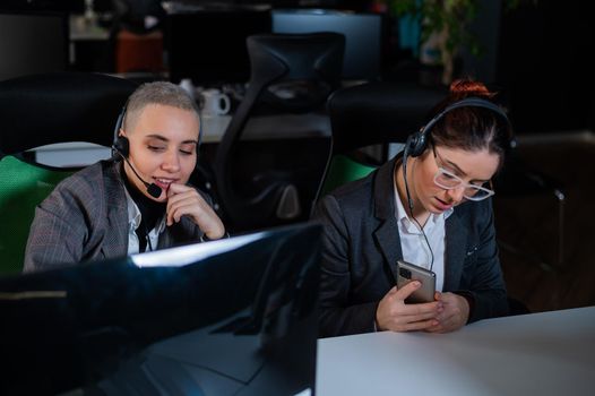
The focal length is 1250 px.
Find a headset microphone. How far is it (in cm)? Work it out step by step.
Pixel: (149, 187)
Edge pixels: (113, 145), (158, 197)
Apparent span = √((158 - 113)² + (197 - 145)²) = 69 px
Physical span ≈ 14.7 cm
Depth = focal length × physical span / apparent span = 1250 × 14.7 / 69 = 266.3 cm
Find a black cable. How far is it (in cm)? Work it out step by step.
Pixel: (411, 207)
Edge pixels: (405, 147), (431, 269)
Apparent span = √((431 - 405)² + (269 - 147)²) = 125 px
Physical span ≈ 26.8 cm
Depth = focal length × physical span / apparent span = 1250 × 26.8 / 125 = 268.0 cm
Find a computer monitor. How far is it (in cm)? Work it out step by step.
Pixel: (345, 25)
Edge pixels: (273, 10), (380, 54)
Apparent span = √((380 - 273)² + (54 - 10)²) = 116 px
Physical span ≈ 44.7 cm
Depth = focal length × physical span / apparent span = 1250 × 44.7 / 116 = 481.7 cm
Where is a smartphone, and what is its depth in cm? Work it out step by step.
Pixel: (416, 275)
Edge pixels: (397, 260), (433, 300)
Apparent span = √((433 - 397)² + (300 - 260)²) = 54 px
Physical span ≈ 10.8 cm
Depth = focal length × physical span / apparent span = 1250 × 10.8 / 54 = 250.0 cm
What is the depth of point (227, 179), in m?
4.108
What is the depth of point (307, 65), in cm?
404.3
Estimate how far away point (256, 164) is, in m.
4.261
